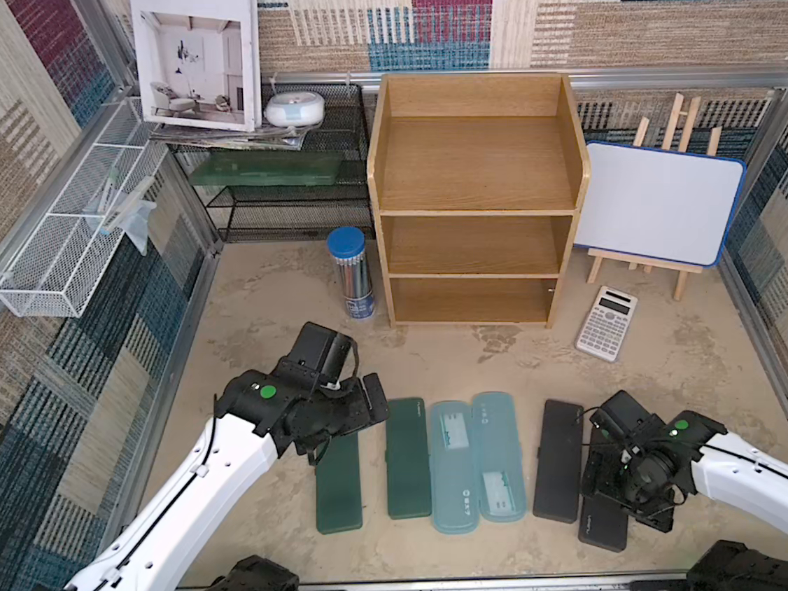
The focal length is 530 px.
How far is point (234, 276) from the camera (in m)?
1.170
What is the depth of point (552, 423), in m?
0.923
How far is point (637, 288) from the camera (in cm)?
112.2
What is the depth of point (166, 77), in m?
0.816
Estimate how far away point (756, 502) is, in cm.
52.6
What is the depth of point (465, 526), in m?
0.824
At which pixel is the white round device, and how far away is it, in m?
(287, 109), 0.875 m
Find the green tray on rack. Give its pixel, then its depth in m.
(221, 168), 1.008 m
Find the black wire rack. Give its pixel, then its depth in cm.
(325, 186), 95.9 cm
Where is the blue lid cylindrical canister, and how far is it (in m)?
(346, 245), 0.938 m
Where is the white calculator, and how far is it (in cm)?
(604, 331), 104.2 cm
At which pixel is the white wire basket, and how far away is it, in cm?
(50, 276), 70.8 cm
